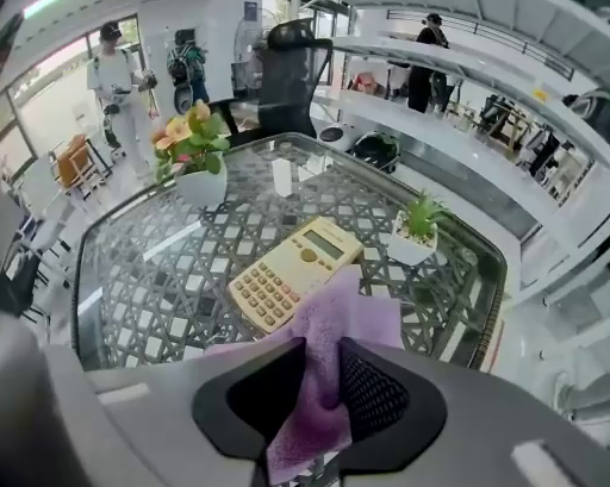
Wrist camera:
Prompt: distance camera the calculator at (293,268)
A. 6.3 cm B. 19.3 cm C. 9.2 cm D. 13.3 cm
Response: B

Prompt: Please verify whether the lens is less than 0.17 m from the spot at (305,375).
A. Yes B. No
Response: A

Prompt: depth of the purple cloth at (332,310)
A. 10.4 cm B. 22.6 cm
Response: A

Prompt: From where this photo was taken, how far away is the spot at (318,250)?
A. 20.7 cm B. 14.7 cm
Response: A

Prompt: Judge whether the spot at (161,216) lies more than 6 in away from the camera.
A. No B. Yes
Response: B

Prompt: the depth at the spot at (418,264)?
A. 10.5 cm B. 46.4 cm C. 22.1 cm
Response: C

